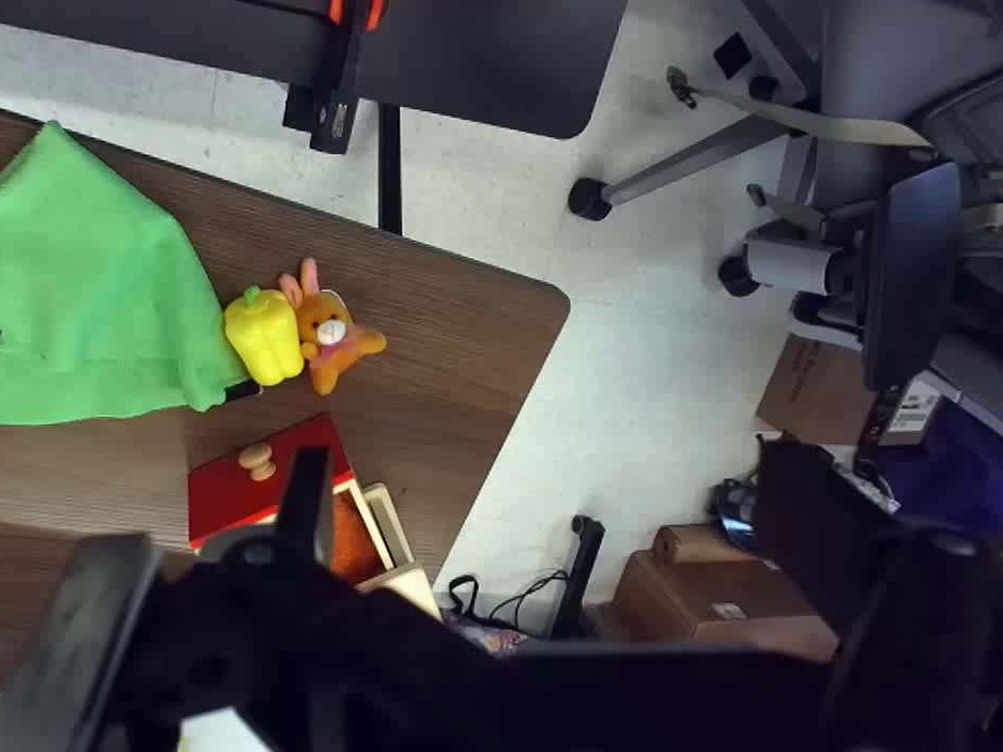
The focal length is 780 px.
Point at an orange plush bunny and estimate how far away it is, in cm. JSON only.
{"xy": [337, 340], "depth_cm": 51.3}
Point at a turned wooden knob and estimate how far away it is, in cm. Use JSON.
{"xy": [257, 453], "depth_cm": 52.7}
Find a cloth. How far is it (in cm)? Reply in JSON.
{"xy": [66, 260], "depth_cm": 47.0}
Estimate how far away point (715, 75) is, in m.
1.245
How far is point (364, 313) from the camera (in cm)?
55.5
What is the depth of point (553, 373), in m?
1.431
